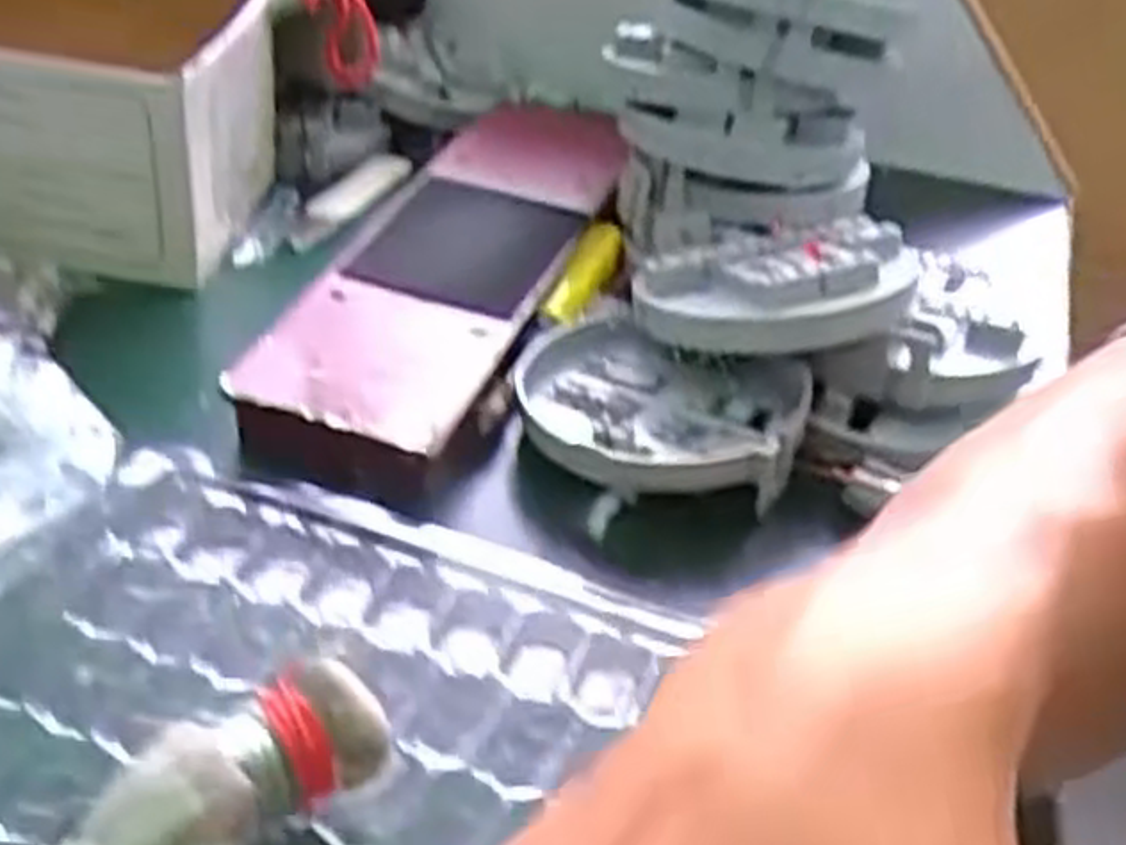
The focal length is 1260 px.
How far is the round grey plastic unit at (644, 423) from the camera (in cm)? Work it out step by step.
Edges: (514, 367), (796, 454)
Actual span ≈ 11.0 cm
Span in pixels = √((796 − 514)² + (454 − 367)²) = 295 px
Distance = focal length × actual span / span in pixels = 1260 × 11.0 / 295 = 47.0 cm
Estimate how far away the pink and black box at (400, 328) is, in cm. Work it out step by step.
Edges: (614, 121), (278, 470)
Actual span ≈ 20.9 cm
Span in pixels = √((614 − 278)² + (470 − 121)²) = 484 px
Distance = focal length × actual span / span in pixels = 1260 × 20.9 / 484 = 54.4 cm
